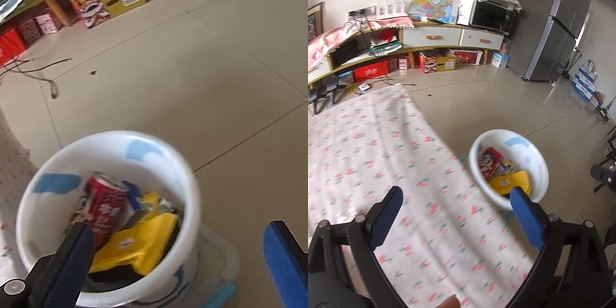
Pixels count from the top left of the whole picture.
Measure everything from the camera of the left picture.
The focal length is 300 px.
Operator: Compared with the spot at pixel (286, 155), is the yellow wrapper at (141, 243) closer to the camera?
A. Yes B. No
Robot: A
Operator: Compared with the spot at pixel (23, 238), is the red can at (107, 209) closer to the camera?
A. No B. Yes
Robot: A
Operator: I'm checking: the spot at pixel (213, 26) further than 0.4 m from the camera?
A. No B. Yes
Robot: B
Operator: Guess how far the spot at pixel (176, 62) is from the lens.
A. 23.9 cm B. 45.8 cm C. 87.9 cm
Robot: C
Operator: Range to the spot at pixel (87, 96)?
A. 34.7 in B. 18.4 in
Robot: A
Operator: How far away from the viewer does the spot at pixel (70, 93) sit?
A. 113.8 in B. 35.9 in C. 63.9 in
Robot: B
